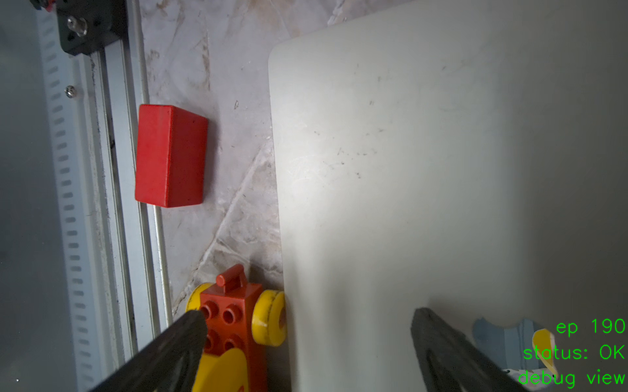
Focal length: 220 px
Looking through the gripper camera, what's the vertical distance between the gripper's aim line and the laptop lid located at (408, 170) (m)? Up by 0.049 meters.
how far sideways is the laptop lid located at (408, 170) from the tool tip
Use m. Right by 0.048 meters.
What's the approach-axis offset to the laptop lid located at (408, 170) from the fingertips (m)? 0.042 meters.
